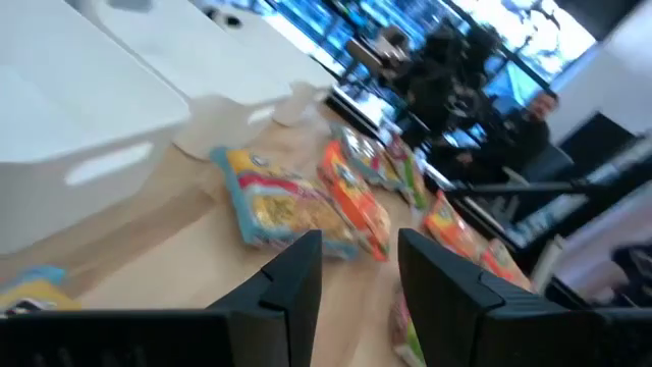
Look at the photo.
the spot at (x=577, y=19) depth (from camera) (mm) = 2985
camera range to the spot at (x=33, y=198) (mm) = 160
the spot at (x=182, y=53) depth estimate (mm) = 425
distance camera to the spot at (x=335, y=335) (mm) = 280
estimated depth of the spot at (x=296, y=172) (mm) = 441
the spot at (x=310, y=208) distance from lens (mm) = 314
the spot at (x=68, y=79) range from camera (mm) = 255
